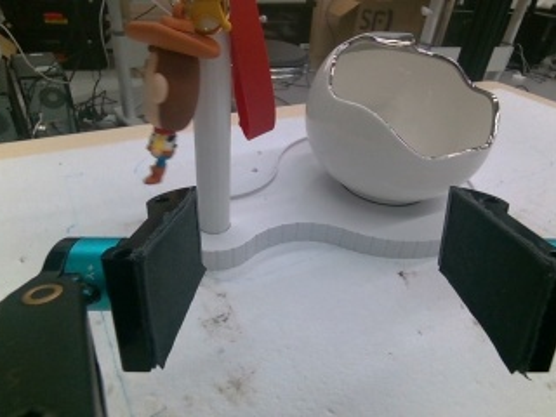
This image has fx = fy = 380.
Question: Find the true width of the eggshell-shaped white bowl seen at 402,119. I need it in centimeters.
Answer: 12.5 cm.

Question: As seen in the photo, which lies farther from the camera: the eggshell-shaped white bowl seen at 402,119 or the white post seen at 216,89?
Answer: The eggshell-shaped white bowl.

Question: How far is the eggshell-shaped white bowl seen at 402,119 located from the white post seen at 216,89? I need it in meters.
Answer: 0.196 m.

